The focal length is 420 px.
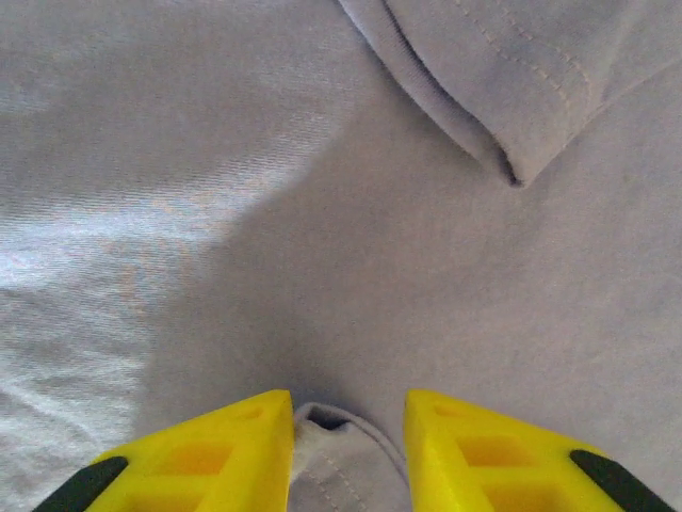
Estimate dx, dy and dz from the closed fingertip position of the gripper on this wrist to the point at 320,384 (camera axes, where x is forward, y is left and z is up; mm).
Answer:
(26, 8, -2)

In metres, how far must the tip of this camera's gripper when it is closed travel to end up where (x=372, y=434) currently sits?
0.037

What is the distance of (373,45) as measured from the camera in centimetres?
9.5

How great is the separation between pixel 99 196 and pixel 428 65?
0.273 feet

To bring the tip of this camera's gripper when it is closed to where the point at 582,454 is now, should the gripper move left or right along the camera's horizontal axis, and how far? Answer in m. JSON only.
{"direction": "right", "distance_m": 0.035}

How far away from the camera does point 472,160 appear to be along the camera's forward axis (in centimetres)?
10.6

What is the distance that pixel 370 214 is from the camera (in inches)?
4.21

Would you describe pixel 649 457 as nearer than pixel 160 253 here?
No

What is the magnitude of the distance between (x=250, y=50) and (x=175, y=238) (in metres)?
0.047

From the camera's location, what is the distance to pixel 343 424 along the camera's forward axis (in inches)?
4.78

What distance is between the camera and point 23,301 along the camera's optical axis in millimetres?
103

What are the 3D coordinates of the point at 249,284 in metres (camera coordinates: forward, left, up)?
(0.109, 0.024, -0.007)

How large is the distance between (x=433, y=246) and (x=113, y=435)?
10.3 centimetres

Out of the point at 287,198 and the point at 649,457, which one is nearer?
the point at 287,198

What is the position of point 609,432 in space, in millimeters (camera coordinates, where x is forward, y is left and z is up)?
(138, -89, -59)

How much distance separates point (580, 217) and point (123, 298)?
12.3 cm

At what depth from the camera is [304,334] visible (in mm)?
114

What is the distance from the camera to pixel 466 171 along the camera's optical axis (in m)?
0.107

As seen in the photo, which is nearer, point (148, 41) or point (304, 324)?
point (148, 41)

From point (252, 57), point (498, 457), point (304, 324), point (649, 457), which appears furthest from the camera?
point (649, 457)

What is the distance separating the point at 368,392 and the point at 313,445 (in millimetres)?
21

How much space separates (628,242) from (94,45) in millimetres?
144

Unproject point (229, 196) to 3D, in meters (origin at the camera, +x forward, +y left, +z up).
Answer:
(0.102, 0.027, 0.014)

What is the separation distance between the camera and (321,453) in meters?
0.119

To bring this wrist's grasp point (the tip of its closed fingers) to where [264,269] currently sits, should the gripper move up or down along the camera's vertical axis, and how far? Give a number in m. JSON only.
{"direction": "up", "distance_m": 0.031}

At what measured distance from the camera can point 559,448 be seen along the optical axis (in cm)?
6.4

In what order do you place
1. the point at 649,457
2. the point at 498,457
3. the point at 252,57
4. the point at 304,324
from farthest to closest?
the point at 649,457 → the point at 304,324 → the point at 252,57 → the point at 498,457
